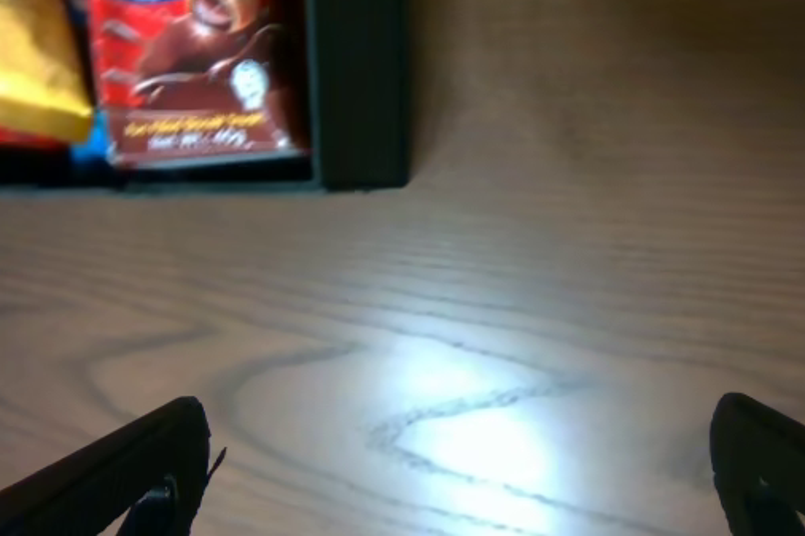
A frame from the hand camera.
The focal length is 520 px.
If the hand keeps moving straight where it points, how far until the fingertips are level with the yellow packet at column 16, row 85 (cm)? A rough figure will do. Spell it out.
eleven centimetres
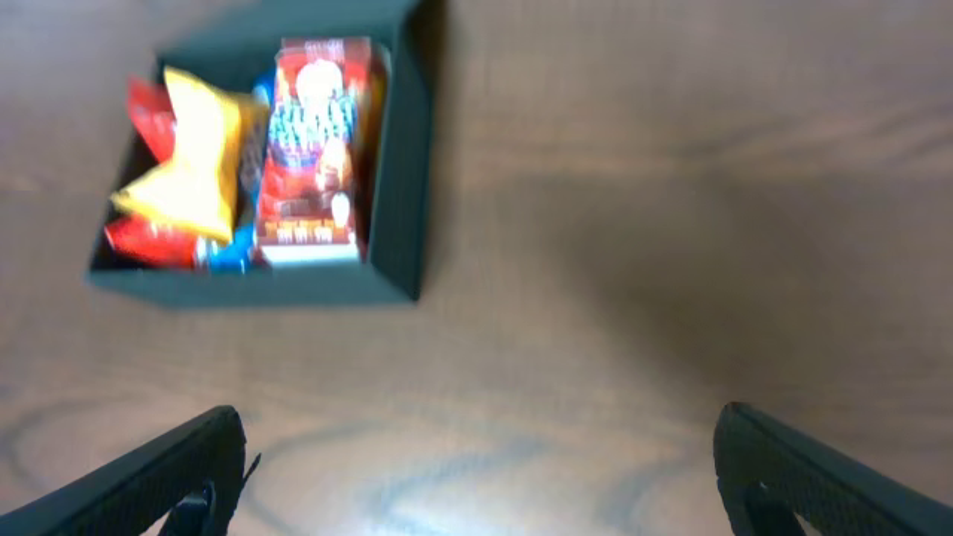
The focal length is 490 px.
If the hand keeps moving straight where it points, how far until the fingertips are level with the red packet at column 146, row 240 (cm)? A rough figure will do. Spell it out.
twenty-two centimetres
